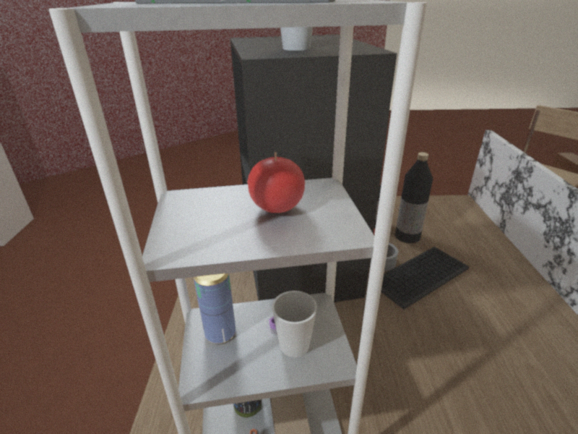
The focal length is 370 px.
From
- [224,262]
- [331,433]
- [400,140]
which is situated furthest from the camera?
[331,433]

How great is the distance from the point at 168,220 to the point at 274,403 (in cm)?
45.0

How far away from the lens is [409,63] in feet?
1.029

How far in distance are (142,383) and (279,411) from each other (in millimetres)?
1260

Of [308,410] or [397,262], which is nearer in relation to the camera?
[308,410]

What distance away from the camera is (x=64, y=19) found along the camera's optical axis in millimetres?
260

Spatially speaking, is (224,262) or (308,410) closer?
(224,262)

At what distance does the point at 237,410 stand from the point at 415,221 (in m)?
0.810

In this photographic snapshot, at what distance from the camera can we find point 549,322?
96.8 cm

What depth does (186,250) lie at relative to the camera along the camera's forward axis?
1.378ft

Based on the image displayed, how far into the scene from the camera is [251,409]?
0.734 metres

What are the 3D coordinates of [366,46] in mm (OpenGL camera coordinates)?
(171, 374, -810)

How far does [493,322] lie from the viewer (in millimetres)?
970

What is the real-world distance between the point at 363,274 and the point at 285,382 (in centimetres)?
51.3

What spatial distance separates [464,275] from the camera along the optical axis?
1133 mm

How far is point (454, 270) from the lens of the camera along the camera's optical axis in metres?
1.125

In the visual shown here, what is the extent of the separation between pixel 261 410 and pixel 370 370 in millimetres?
265

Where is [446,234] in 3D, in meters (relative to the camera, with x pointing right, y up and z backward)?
(0.566, -0.063, -1.321)

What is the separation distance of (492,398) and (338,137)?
67.3 cm

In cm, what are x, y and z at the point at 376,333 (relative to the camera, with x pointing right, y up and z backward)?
(22.3, -29.8, -94.6)

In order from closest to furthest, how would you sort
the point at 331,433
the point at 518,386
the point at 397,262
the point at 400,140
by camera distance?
the point at 400,140 < the point at 331,433 < the point at 518,386 < the point at 397,262

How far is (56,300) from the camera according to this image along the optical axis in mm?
2167
